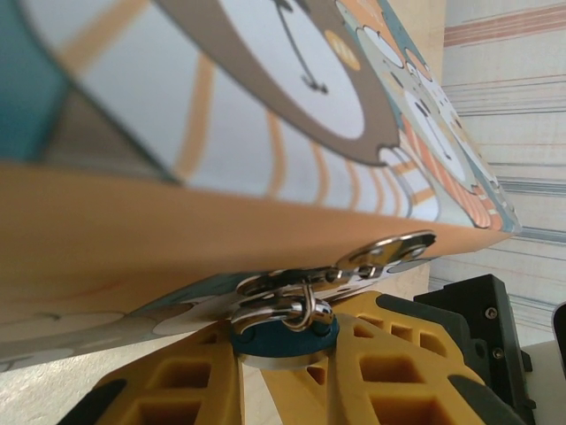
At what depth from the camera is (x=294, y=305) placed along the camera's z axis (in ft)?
0.243

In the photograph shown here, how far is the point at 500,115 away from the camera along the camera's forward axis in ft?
1.666

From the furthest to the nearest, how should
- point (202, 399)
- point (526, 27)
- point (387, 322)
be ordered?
point (526, 27) > point (387, 322) > point (202, 399)

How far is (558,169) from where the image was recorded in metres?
0.481

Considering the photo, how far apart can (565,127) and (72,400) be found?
0.609 metres

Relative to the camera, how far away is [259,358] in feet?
0.238

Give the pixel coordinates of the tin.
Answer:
(265,106)

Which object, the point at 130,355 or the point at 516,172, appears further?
the point at 516,172

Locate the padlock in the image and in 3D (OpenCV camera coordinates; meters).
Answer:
(283, 338), at (0.001, 0.029, 0.077)

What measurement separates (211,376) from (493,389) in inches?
4.56

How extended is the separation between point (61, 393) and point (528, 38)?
0.626 m

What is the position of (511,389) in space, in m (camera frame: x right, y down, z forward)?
(0.083, 0.064, 0.122)

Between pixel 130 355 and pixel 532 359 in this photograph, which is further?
pixel 130 355

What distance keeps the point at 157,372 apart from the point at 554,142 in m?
0.593

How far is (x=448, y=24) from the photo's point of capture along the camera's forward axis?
0.522m

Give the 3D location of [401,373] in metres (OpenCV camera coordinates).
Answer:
(0.024, 0.032, 0.066)

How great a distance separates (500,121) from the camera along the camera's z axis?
0.509 m

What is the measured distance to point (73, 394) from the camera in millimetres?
143

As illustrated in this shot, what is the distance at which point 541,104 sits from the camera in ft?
1.563
